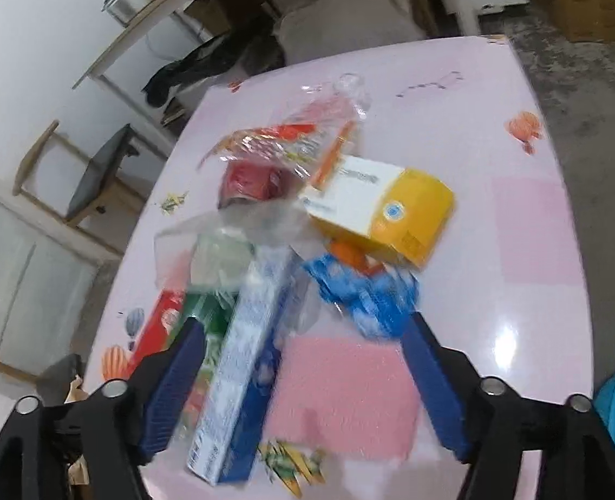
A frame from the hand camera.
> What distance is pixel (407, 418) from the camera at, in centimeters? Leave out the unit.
20.0
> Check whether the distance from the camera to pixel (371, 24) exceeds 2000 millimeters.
no
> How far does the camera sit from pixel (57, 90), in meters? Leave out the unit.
1.117
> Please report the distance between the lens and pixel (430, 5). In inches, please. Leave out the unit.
41.2
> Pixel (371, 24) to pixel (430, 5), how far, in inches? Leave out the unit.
13.7
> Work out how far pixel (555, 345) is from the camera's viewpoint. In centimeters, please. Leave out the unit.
18.0
